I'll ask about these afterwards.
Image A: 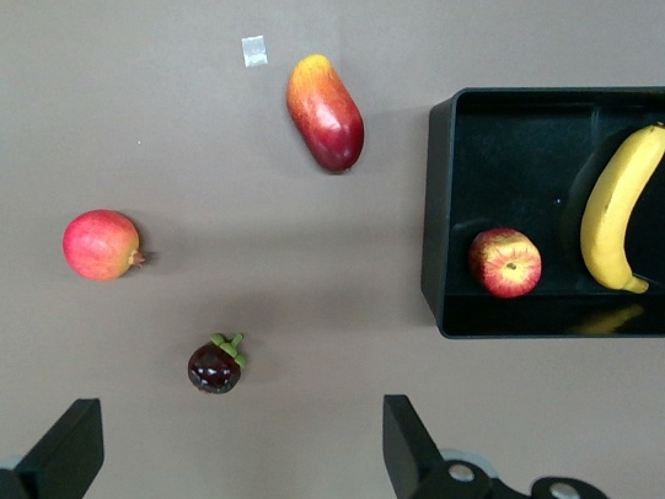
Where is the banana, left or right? right
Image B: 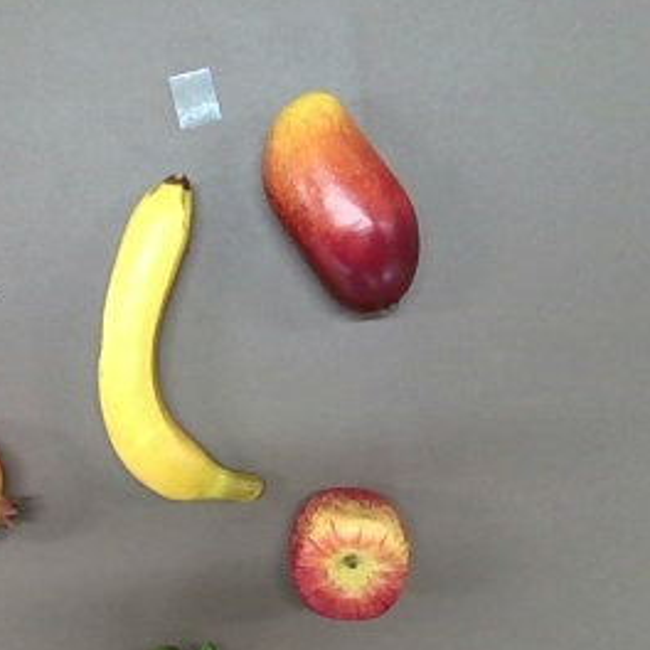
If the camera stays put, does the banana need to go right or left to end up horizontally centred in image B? right
